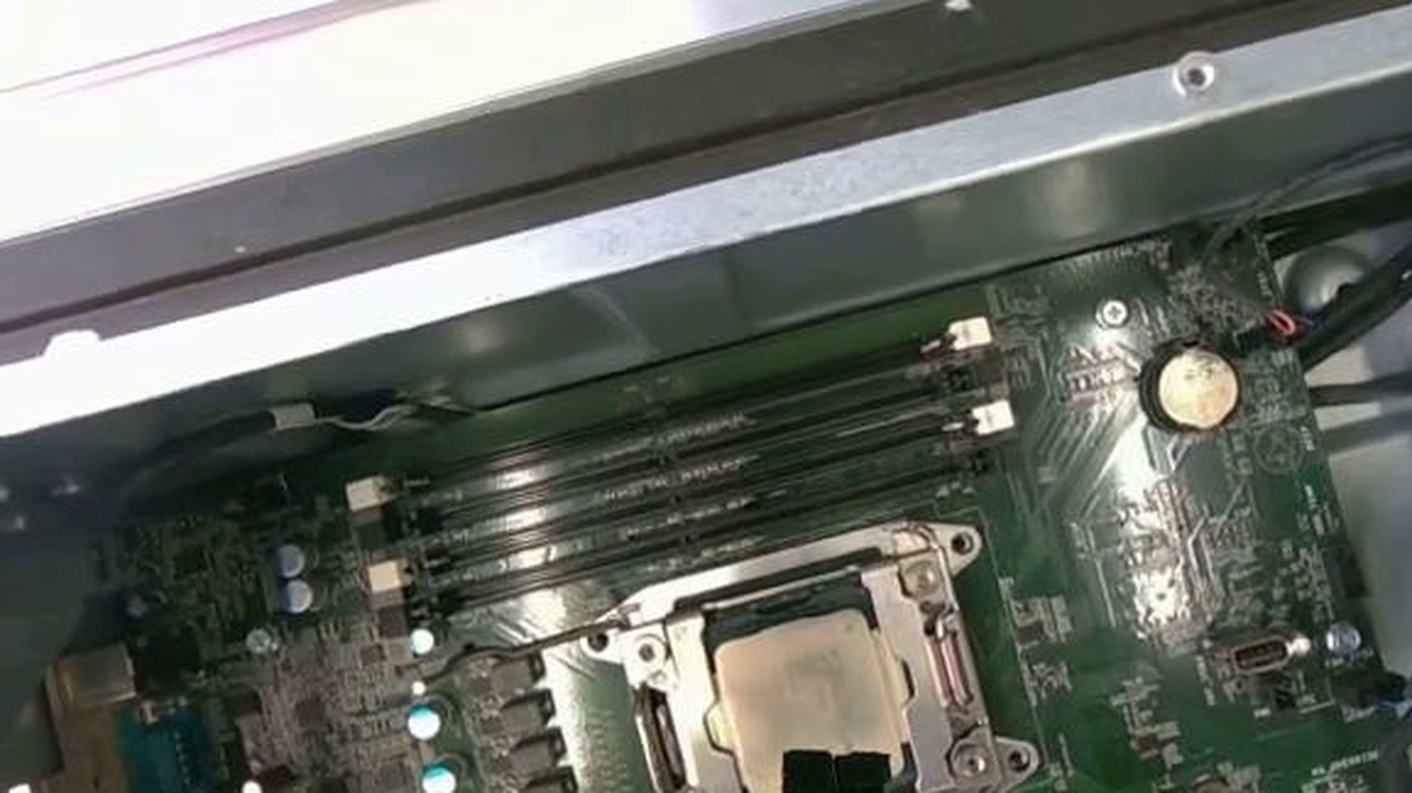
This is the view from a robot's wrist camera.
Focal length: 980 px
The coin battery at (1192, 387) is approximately 25 millimeters in width.
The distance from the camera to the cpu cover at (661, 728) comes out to 238 millimeters.
